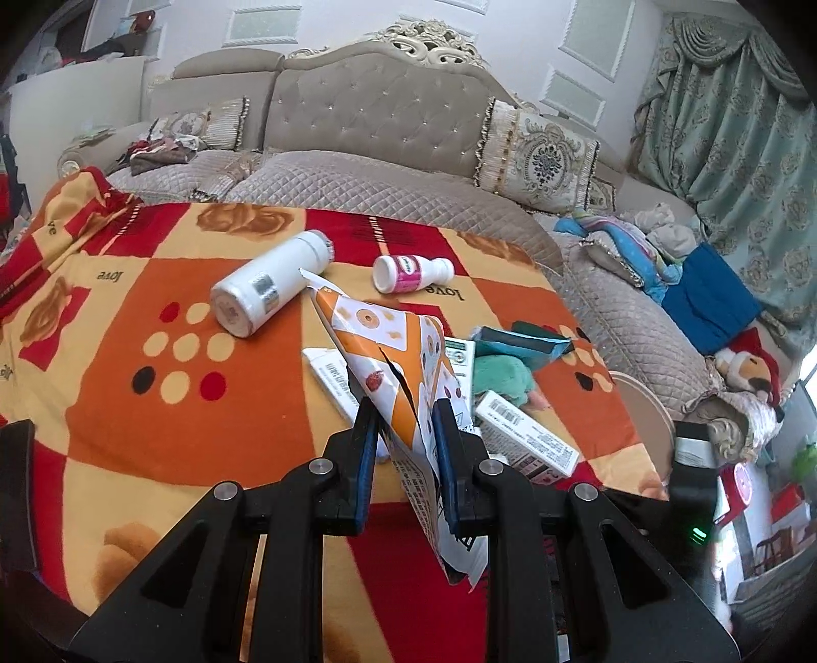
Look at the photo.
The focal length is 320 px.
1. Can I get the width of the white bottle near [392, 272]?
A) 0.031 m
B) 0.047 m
B
